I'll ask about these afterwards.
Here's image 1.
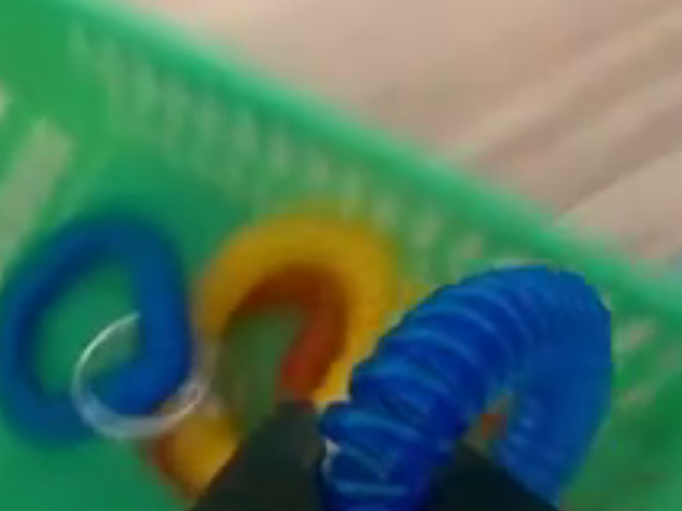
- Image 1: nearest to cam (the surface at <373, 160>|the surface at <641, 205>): The surface at <373, 160>.
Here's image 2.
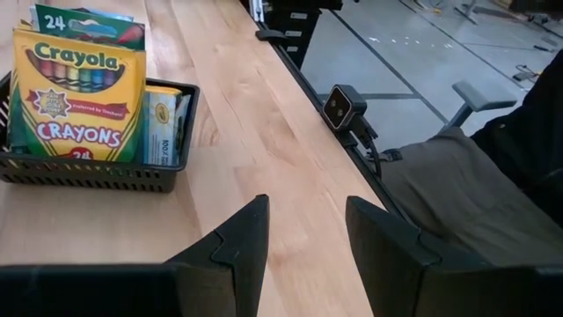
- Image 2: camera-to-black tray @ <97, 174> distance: 22.5 cm.
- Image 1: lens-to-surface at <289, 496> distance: 8.2 cm.
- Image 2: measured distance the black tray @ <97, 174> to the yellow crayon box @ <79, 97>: 6.1 cm.
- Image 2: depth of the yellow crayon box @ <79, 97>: 20.3 cm.
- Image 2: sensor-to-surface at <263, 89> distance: 41.4 cm.
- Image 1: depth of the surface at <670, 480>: 17.1 cm.
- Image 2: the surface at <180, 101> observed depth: 24.7 cm.
